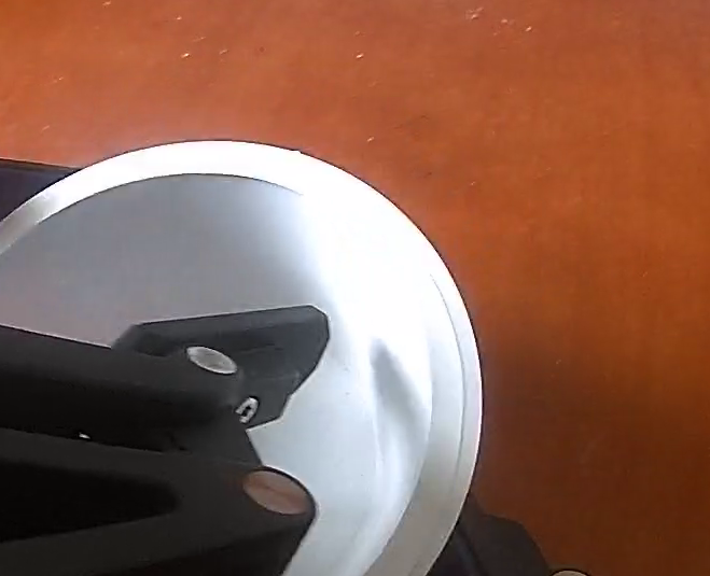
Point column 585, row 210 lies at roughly 18.7 centimeters from the camera.
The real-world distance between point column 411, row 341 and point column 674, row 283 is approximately 10.4 centimeters.
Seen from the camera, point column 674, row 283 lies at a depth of 17.3 centimeters.
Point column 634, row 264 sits 17.7 centimeters from the camera.
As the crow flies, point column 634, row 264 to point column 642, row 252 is 0.5 centimeters.
